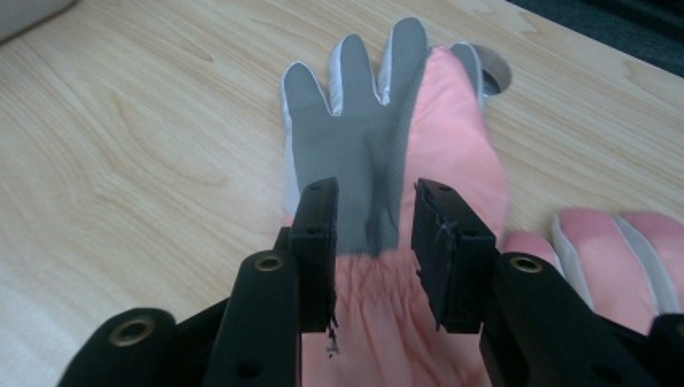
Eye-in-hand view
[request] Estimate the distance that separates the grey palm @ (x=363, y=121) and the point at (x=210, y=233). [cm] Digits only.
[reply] 9
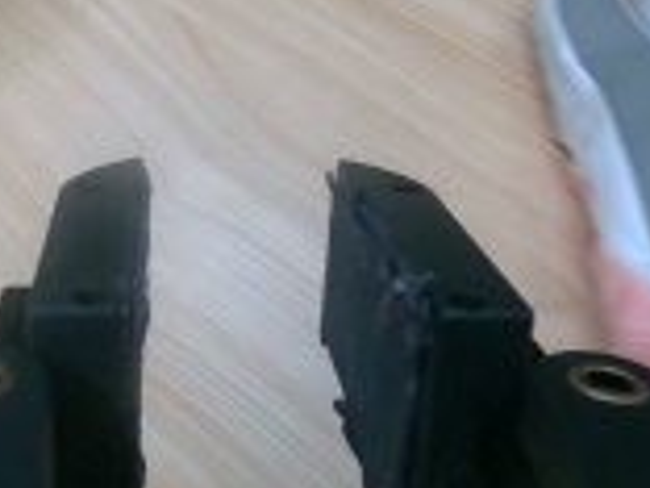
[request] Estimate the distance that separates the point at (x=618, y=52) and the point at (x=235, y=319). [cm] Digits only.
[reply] 12
